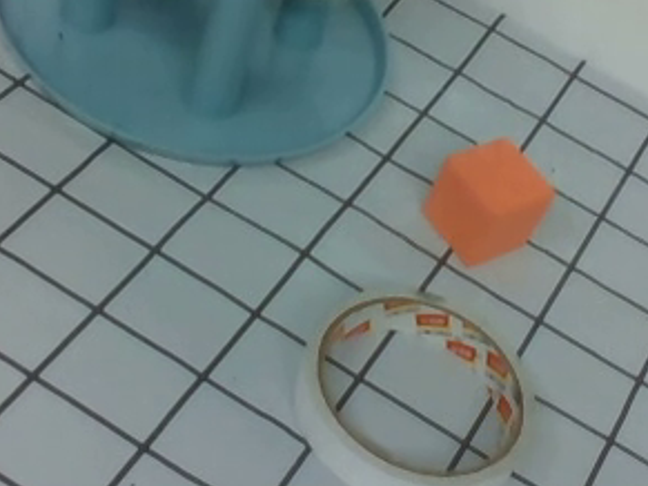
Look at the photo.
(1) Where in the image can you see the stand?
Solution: (x=188, y=85)
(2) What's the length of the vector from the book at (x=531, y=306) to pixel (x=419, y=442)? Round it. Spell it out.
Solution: book not visible
